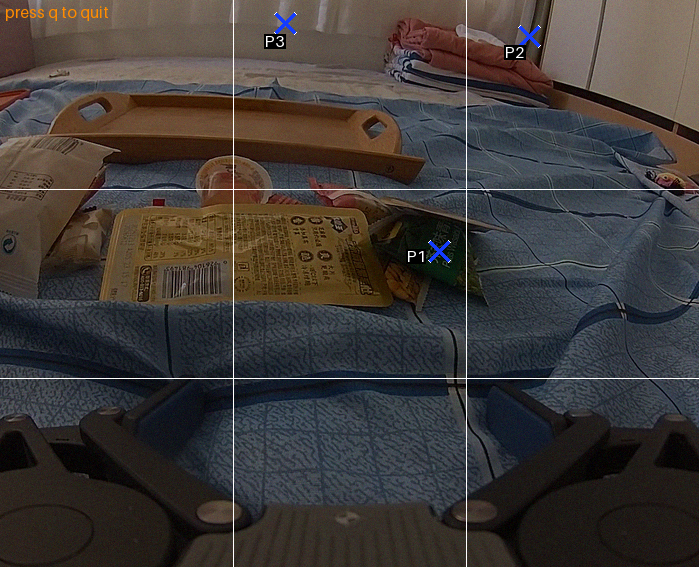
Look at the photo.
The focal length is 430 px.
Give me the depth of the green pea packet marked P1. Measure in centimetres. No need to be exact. 22
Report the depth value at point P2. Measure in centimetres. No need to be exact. 159
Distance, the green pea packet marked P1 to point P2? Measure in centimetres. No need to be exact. 190
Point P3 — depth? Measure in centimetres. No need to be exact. 147
